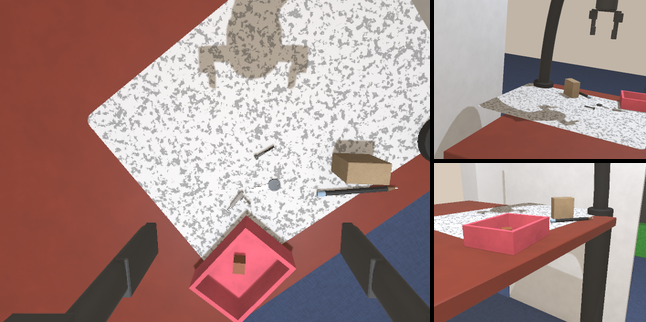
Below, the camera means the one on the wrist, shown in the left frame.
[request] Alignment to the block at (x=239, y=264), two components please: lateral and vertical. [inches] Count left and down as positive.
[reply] [1, 8]
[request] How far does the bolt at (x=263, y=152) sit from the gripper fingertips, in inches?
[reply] 10
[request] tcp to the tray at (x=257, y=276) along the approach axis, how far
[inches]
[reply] 10
